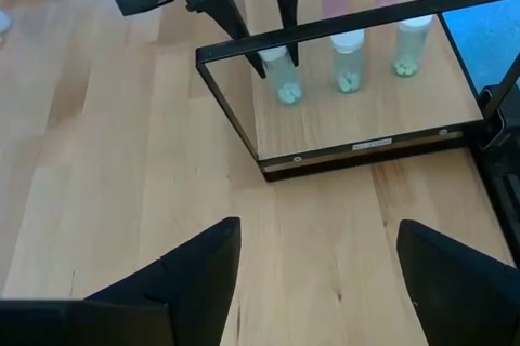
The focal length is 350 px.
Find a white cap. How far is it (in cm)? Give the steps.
Pixel: (345, 43)
Endpoints: (333, 45), (363, 39)
Span in the image = sqrt((363 - 333)^2 + (45 - 39)^2) = 31 px
Real span: about 2.4 cm
Depth = focal length * real span / span in the image = 350 * 2.4 / 31 = 27.1 cm
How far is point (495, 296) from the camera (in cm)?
6.2
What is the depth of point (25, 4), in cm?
57.3
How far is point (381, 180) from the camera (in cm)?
33.8
